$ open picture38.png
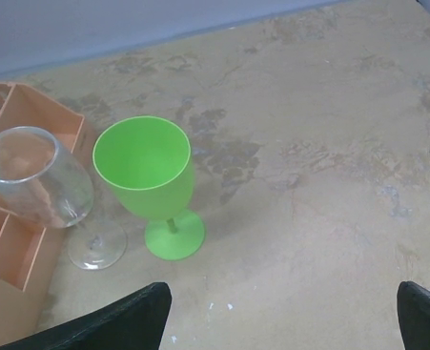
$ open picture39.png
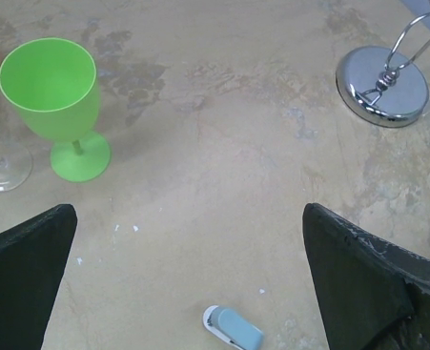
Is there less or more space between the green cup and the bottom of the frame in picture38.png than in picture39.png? less
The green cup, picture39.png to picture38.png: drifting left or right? right
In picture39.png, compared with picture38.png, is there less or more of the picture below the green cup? more
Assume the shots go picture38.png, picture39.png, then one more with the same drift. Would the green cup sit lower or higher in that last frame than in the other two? higher
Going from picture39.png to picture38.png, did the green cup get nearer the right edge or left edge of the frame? right edge
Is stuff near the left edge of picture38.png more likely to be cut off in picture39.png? yes
